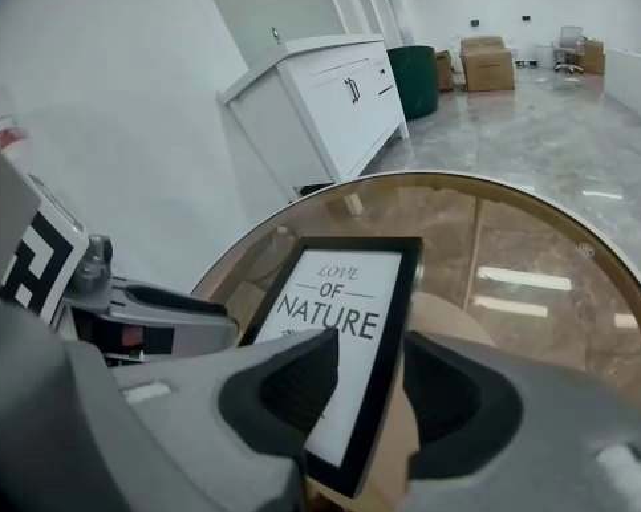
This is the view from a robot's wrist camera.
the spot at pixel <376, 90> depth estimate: 911mm
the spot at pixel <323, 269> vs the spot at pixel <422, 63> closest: the spot at pixel <323, 269>
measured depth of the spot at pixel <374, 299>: 163mm
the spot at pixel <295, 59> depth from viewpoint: 533mm
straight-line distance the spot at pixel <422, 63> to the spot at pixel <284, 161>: 1415mm
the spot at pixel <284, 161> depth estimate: 982mm
